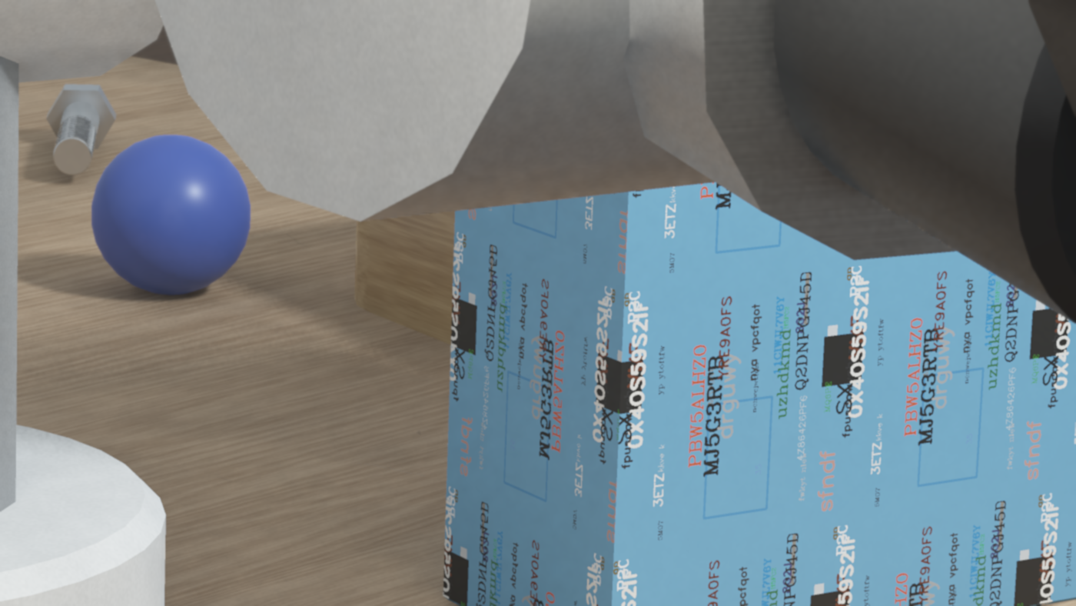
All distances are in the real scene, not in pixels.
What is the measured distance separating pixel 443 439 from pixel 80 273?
0.632 ft

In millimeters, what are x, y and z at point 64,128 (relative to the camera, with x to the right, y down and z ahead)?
(-144, -53, 1282)

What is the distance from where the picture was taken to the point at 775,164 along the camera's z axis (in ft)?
1.733

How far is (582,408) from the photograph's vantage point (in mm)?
820

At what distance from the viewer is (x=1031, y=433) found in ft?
2.849

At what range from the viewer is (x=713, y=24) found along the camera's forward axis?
514 mm

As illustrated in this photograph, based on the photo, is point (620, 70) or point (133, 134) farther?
point (133, 134)

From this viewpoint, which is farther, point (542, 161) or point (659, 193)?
point (659, 193)

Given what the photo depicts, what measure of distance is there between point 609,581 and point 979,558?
3.63 inches

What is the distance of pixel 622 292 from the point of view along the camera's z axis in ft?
2.637

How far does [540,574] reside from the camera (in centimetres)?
83.8

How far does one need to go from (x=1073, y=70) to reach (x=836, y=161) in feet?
0.207

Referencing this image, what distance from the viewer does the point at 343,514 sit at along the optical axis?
0.930 metres

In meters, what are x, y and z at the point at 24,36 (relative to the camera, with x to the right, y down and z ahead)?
(-0.094, -0.049, 0.772)

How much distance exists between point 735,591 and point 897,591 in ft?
0.136

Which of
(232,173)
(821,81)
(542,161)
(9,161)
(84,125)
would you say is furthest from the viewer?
(84,125)

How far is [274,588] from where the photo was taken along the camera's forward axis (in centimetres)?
87.4
